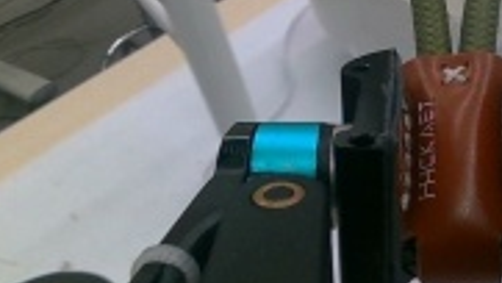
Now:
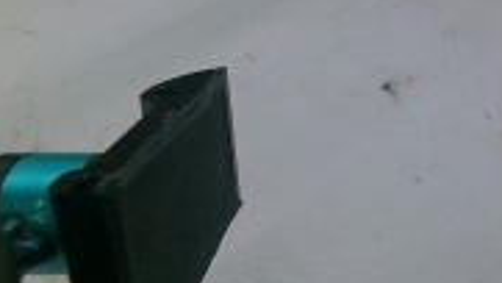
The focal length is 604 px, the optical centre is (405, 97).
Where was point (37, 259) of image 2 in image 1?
on the gripper
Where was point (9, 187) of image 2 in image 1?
on the gripper
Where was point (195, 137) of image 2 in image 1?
on the gripper
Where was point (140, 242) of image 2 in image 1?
on the gripper
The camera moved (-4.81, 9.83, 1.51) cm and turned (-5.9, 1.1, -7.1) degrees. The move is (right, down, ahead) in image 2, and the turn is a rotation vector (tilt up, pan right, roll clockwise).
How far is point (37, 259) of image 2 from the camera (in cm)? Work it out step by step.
Match in image 1: it moves with the camera, so can't triangulate
Estimated depth ≈ 7.4 cm
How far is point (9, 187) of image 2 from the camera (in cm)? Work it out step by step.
Match in image 1: it moves with the camera, so can't triangulate
Estimated depth ≈ 7.8 cm
